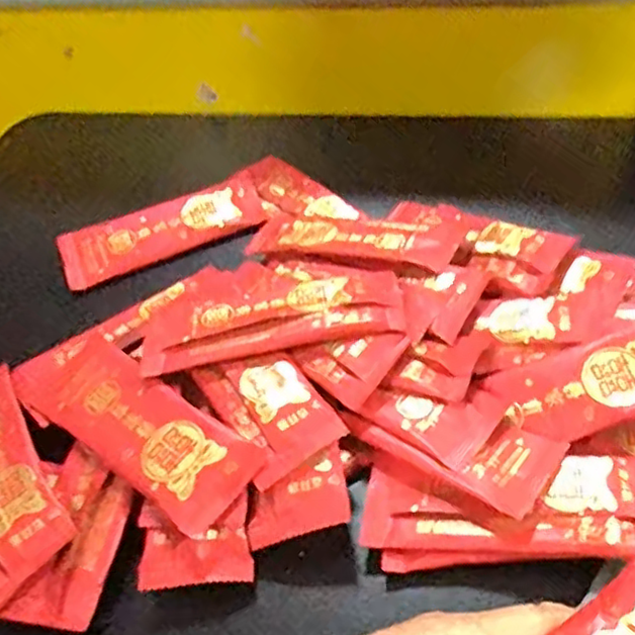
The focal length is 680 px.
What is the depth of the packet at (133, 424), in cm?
34.3
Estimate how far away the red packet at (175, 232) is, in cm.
46.9
